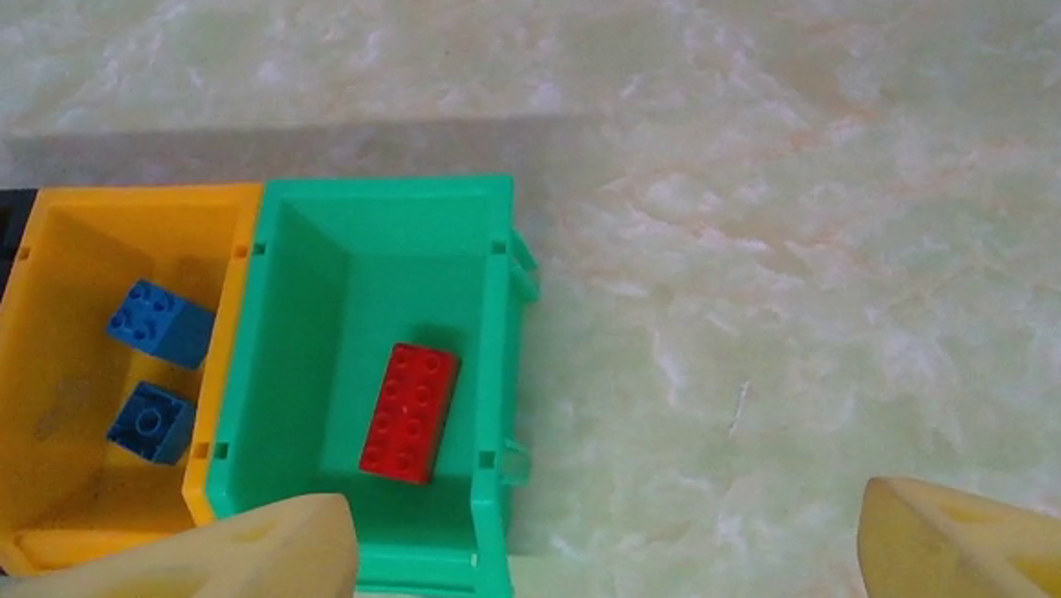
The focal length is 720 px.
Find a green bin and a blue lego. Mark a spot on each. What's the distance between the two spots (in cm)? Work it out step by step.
Green bin: pixel (363, 266), depth ≈ 39.7 cm
Blue lego: pixel (165, 325), depth ≈ 35.8 cm
Offset in the image plane ≈ 9.3 cm
Depth offset = 39.7 - 35.8 = 3.9 cm
Straight-line distance = √(offset in the image plane² + depth offset²) = √(9.3² + 3.9²) = 10.1 cm
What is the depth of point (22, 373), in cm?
33.0
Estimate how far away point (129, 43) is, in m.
0.481
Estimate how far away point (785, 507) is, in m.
0.333
